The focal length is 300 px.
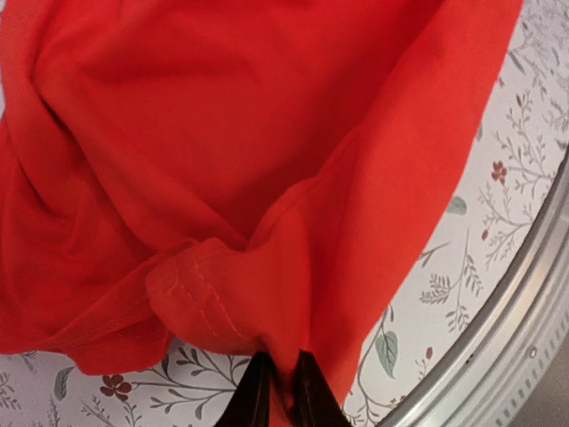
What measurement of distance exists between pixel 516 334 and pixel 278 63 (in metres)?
0.261

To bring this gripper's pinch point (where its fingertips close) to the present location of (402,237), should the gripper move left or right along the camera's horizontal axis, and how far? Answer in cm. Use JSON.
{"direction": "right", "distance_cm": 4.4}

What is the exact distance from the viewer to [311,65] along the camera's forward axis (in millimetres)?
148

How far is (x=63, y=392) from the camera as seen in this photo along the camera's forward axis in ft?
0.411

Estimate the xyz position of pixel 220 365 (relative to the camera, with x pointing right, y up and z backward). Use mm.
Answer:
(-33, -82, -143)

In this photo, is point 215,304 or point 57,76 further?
point 57,76

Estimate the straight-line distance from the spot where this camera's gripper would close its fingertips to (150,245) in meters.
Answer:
0.076

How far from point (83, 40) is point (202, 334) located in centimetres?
15.9

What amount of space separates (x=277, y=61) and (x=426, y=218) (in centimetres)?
10.6

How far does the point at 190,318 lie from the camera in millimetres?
89

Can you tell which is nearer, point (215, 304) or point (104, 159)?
point (215, 304)

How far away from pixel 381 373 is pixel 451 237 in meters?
0.094

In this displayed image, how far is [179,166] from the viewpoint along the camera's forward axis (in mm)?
136

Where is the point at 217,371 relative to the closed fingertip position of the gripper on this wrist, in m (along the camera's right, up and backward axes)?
(-0.035, -0.034, -0.049)

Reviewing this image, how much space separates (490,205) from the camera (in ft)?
0.584

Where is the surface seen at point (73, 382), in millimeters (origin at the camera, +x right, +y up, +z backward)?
(-121, -100, -127)

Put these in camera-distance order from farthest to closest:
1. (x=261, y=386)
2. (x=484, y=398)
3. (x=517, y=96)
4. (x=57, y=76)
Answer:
(x=517, y=96) > (x=484, y=398) > (x=57, y=76) > (x=261, y=386)

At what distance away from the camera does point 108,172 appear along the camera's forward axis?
12.1 cm

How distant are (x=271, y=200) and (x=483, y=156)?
15.4cm

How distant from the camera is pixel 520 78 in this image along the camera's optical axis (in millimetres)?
196

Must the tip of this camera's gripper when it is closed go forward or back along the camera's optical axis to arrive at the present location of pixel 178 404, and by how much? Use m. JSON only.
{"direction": "forward", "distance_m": 0.044}

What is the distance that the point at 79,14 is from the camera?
0.124m

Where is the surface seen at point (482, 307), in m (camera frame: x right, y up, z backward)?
(0.140, -0.068, -0.173)

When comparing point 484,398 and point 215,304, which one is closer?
point 215,304

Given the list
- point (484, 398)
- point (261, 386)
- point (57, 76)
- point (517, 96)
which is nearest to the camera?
point (261, 386)

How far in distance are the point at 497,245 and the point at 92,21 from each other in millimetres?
294

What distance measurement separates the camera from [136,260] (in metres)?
0.130
